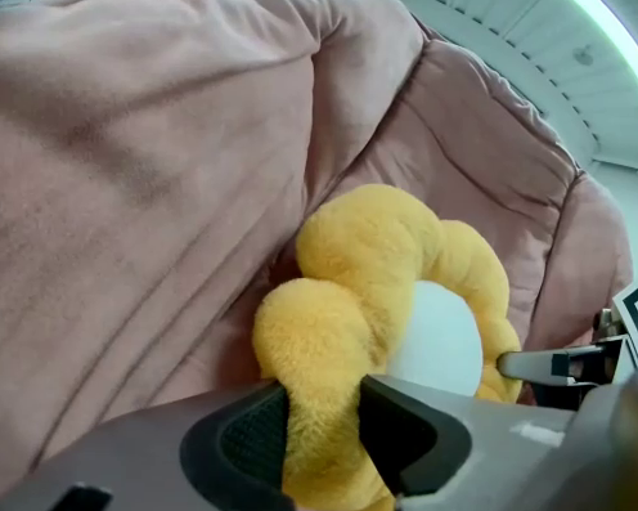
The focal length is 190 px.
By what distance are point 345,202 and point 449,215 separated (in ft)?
0.614

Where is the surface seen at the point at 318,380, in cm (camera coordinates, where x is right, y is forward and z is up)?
(-0.1, 7.7, -5.6)

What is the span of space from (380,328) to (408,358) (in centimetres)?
4.5

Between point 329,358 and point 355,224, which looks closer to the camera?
point 329,358

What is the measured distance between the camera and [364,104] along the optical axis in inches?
6.91

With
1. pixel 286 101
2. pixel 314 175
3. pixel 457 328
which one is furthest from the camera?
pixel 314 175

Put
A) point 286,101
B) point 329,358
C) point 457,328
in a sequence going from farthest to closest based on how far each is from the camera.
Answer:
point 457,328 → point 286,101 → point 329,358

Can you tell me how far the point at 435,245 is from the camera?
0.502 ft

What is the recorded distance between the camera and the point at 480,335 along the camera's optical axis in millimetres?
148

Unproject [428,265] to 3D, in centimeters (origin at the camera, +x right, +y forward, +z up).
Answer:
(9.4, 15.4, -0.7)

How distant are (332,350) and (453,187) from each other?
0.279 meters

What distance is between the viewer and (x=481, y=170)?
0.767 feet

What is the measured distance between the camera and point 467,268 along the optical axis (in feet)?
0.531

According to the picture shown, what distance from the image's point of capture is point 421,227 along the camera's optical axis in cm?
14.4

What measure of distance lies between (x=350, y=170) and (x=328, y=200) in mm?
48

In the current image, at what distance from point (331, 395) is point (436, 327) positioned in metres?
0.107

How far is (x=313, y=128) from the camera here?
0.164m

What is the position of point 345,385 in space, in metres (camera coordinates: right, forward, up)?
(0.012, 0.077, -0.059)

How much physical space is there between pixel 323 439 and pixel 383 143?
0.920 ft

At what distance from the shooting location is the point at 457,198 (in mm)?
238

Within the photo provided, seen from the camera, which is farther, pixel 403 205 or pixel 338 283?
pixel 403 205

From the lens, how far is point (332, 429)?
6.8cm

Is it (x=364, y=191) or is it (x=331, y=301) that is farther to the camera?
(x=364, y=191)
